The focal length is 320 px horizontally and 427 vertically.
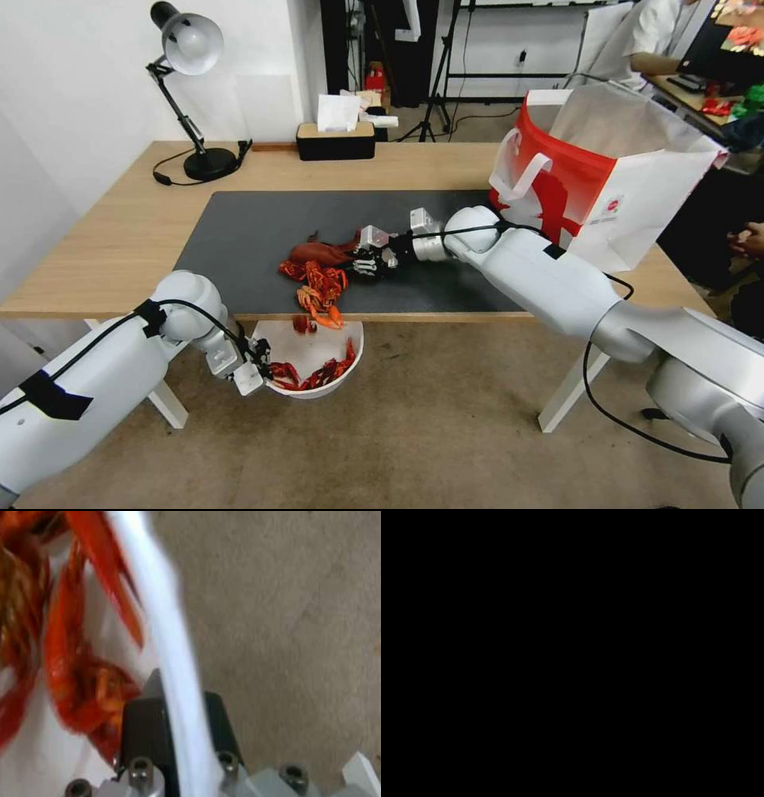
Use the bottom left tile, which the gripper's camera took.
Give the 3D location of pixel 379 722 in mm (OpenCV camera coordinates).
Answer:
(368, 103, 697)

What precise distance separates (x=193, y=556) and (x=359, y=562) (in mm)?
304

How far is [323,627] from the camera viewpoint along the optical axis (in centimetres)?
67.2

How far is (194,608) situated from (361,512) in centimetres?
32.4

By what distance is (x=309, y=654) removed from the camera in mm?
680

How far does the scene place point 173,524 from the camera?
648 millimetres

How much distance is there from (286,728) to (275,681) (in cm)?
8.0

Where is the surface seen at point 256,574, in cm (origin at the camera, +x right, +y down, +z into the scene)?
(12.5, -11.6, 65.9)

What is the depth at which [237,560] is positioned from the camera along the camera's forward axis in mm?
656

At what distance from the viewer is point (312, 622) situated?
671 mm

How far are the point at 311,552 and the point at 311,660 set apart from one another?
0.16 m

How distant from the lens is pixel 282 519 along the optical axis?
2.114ft

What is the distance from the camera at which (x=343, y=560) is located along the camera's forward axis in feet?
2.14

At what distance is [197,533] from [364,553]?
305 mm

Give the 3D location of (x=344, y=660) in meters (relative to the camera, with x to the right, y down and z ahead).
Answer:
(0.296, 0.010, 0.680)

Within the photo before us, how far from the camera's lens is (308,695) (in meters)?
0.69

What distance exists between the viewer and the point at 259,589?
2.176 ft

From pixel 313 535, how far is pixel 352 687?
0.24 m
